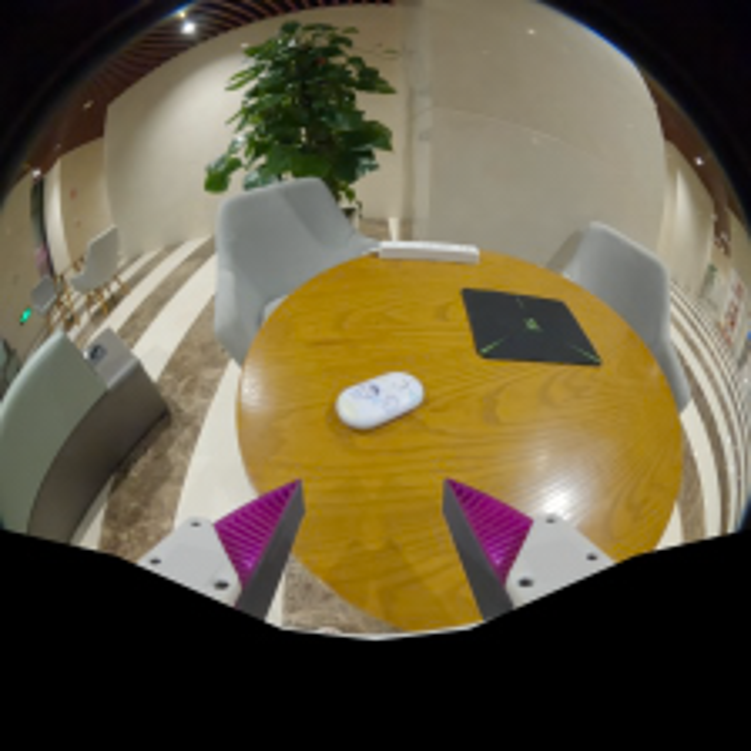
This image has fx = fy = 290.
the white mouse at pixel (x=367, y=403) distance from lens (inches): 13
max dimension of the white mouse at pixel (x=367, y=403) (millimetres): 102
